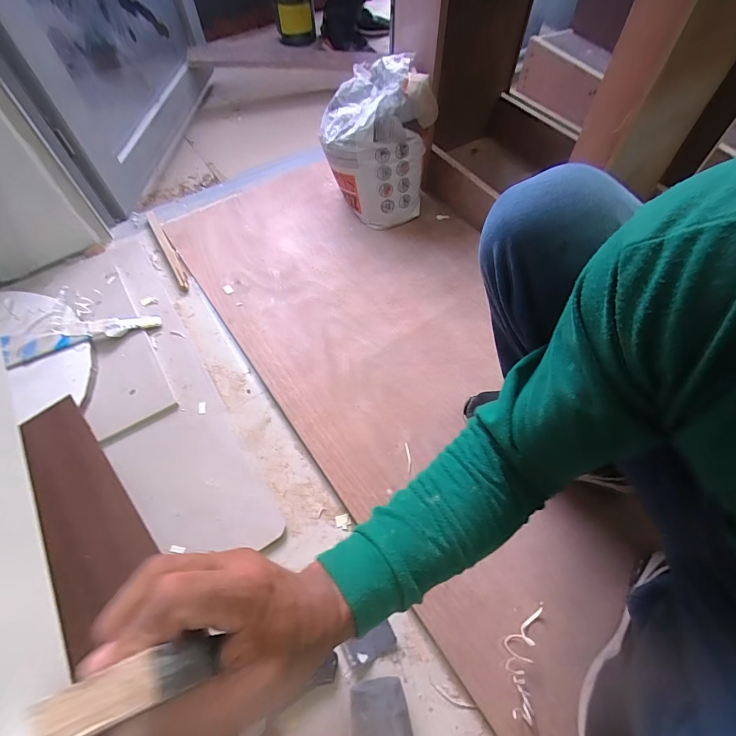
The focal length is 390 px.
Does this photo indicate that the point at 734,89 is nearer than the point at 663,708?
No

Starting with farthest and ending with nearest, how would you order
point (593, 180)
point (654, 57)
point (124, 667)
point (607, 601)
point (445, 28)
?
point (445, 28)
point (607, 601)
point (654, 57)
point (593, 180)
point (124, 667)

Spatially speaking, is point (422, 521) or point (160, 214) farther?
point (160, 214)

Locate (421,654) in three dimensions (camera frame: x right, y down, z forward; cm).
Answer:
(7.1, 38.4, 51.6)

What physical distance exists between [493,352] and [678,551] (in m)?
0.434

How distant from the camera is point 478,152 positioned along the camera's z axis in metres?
1.091

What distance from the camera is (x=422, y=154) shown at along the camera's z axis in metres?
0.850

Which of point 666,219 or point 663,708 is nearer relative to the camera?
point 666,219

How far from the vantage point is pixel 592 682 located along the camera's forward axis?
0.465 meters

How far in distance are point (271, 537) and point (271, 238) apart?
68.6cm

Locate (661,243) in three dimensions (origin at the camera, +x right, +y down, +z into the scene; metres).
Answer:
(0.151, -0.064, 0.198)

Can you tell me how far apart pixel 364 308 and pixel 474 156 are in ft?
2.095

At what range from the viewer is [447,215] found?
95.6 centimetres

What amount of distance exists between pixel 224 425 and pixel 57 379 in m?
0.317

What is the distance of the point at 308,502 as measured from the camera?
2.034ft

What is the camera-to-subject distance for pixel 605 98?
1.671 feet

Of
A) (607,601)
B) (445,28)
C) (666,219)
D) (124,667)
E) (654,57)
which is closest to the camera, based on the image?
(124,667)

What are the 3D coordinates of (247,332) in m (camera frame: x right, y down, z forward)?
(-0.249, -0.074, 0.795)

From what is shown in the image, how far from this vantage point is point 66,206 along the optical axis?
86.4cm

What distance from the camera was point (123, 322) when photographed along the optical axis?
77.9 centimetres

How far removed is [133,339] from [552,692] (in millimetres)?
885

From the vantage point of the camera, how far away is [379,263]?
87.1 cm

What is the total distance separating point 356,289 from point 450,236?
0.272 metres
